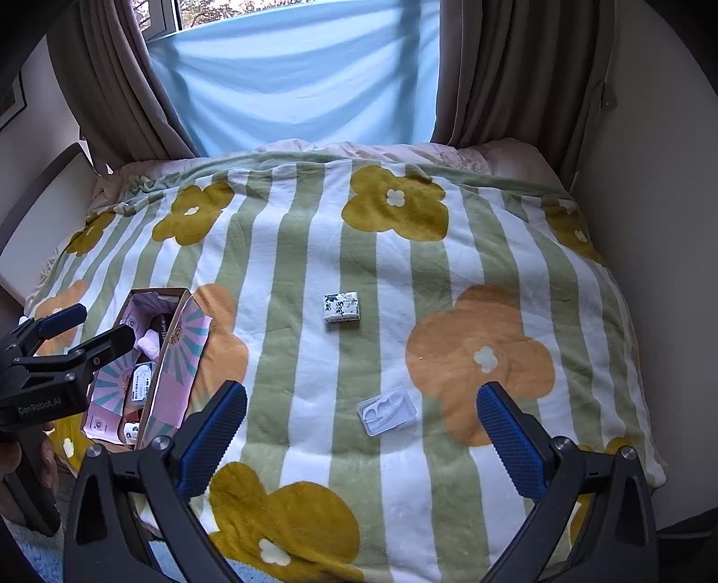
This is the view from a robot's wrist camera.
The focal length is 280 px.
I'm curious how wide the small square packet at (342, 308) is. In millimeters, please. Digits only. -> 63
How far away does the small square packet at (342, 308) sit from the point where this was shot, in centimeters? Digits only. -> 47.2
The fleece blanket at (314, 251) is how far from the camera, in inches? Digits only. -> 21.1
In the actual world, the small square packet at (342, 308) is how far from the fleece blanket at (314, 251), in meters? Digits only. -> 0.143
